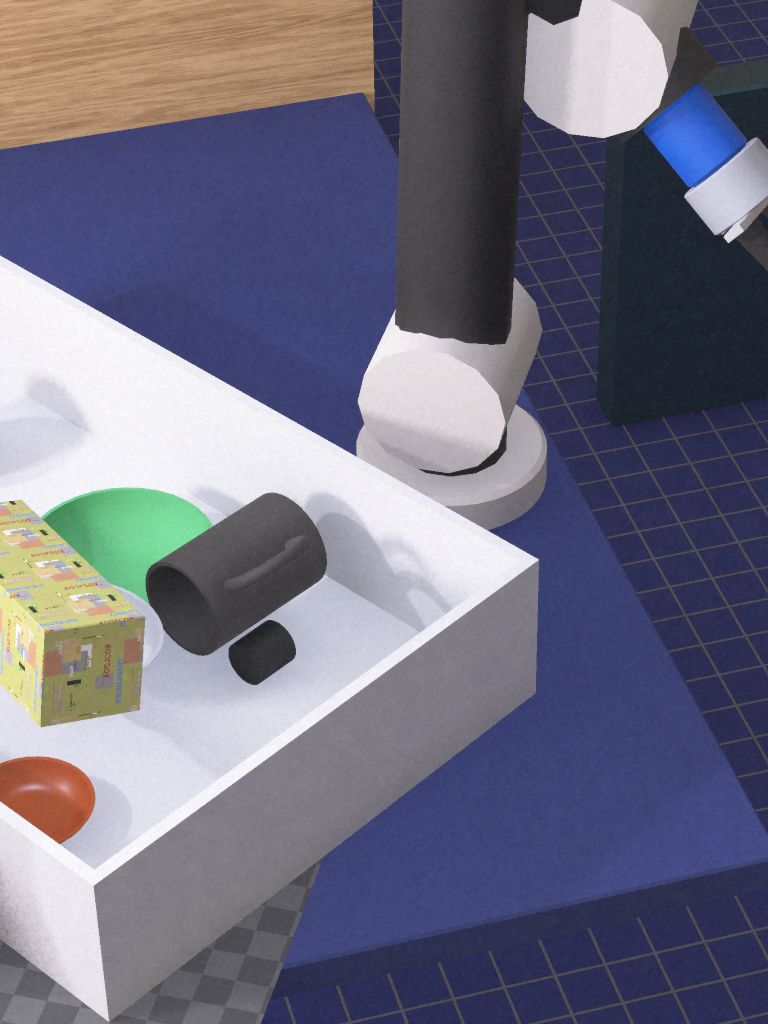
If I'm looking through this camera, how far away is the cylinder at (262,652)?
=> 1.94m
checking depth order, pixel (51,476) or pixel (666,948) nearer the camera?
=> pixel (51,476)
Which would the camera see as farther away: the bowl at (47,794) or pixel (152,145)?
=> pixel (152,145)
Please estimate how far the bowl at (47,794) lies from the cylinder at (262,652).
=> 0.18m
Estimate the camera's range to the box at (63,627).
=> 1.73m
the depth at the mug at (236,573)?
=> 1.91m
